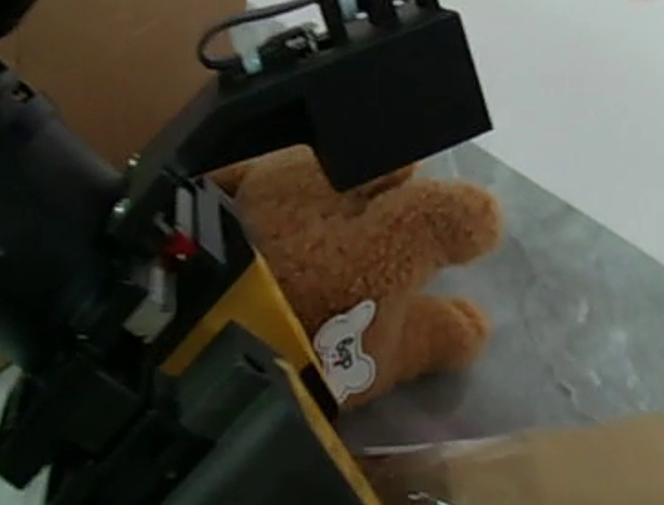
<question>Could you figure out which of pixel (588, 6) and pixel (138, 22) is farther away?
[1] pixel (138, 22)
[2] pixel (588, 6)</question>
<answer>2</answer>
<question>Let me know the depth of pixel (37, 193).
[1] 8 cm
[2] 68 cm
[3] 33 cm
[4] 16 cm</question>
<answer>4</answer>
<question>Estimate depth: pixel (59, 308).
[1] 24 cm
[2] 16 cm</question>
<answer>2</answer>
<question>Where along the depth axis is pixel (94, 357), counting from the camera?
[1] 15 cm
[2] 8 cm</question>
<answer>1</answer>
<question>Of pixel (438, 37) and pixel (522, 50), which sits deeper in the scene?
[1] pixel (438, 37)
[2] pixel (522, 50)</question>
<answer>2</answer>
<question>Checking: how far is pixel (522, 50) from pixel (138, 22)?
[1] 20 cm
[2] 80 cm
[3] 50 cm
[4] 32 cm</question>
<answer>4</answer>
